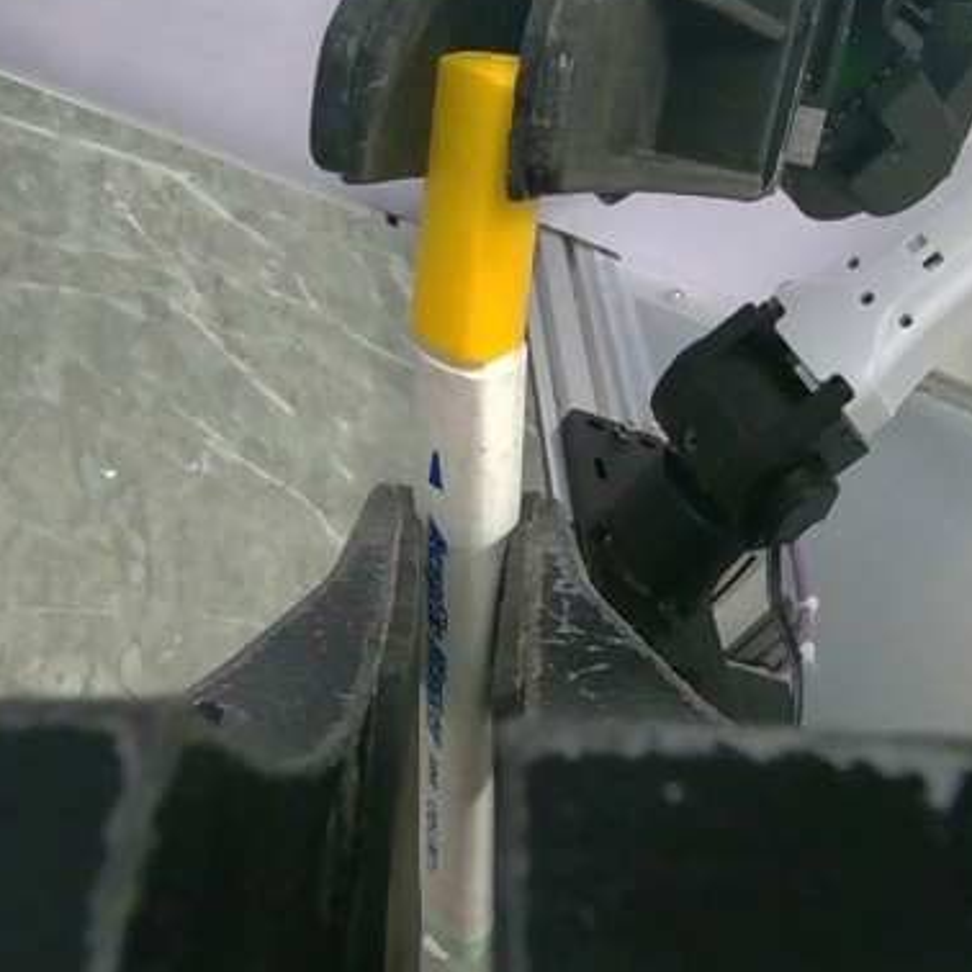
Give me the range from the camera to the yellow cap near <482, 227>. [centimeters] 11.0 centimeters
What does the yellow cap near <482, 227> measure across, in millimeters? 11 millimeters
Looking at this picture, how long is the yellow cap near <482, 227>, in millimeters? 31 millimeters
